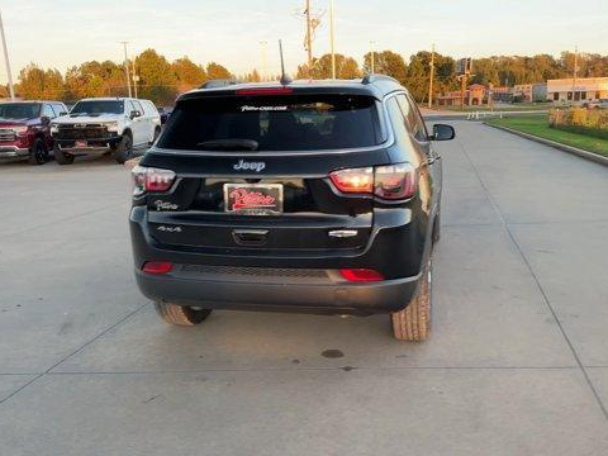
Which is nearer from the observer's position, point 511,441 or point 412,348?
point 511,441

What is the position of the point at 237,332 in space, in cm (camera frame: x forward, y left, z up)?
(447, 50, -78)

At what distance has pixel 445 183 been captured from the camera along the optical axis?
11734 millimetres

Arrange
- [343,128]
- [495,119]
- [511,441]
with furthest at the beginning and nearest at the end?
[495,119] → [343,128] → [511,441]

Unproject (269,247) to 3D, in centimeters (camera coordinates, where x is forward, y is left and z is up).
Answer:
(344, 20, -11)

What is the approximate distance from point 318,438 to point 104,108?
16.8 metres

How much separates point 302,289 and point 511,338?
1695mm

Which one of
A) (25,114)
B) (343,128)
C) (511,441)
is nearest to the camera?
(511,441)

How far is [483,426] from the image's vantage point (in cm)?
307

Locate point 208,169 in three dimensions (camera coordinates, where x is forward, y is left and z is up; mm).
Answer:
(3532, 564, 348)

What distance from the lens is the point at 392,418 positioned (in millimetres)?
3185

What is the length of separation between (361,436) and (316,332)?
1.43m

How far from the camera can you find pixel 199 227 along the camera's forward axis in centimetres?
356

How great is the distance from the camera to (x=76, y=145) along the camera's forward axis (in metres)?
16.9

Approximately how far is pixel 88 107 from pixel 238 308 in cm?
1628

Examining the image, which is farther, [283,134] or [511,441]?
[283,134]

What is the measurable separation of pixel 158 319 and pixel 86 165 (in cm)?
1420

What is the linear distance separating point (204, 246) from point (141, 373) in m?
0.98

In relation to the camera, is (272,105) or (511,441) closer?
(511,441)

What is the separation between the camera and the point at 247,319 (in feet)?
15.4

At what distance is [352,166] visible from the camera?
131 inches

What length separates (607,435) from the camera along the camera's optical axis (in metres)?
2.94

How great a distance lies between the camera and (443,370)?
3.71m
